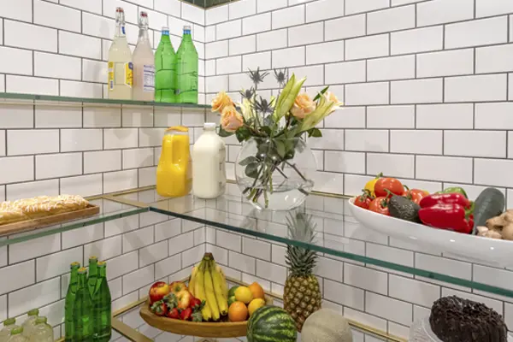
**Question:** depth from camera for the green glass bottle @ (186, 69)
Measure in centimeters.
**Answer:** approximately 190.0 cm

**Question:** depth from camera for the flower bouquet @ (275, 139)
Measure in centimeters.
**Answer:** approximately 157.0 cm

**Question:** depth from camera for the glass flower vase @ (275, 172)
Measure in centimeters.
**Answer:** approximately 160.0 cm

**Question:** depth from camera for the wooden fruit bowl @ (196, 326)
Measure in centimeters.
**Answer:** approximately 181.3 cm

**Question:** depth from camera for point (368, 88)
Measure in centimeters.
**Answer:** approximately 173.2 cm

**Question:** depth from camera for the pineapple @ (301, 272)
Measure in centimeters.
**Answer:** approximately 180.9 cm

